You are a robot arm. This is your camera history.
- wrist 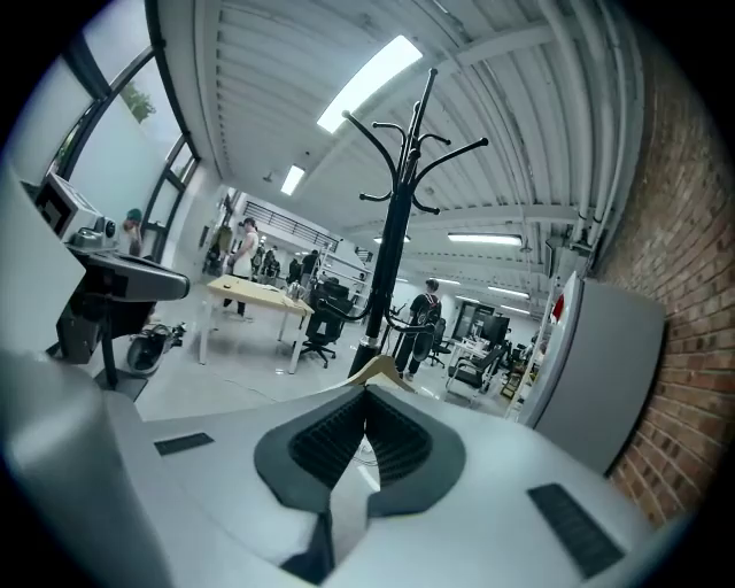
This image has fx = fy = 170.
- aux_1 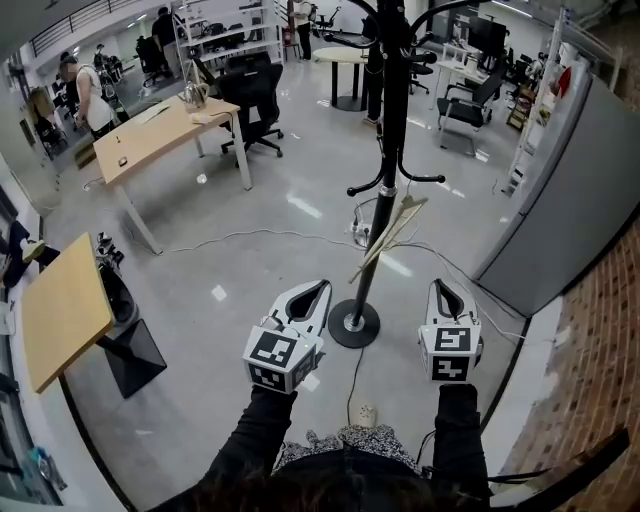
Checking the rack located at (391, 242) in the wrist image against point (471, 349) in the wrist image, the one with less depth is the rack located at (391, 242) in the wrist image.
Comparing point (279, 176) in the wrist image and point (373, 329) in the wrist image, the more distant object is point (279, 176) in the wrist image.
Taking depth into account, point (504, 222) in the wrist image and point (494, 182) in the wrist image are 0.85 m apart.
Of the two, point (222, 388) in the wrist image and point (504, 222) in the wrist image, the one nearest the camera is point (222, 388) in the wrist image.
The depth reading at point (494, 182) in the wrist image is 1.66 m.
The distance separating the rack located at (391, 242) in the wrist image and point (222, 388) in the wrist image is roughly 1.64 m.
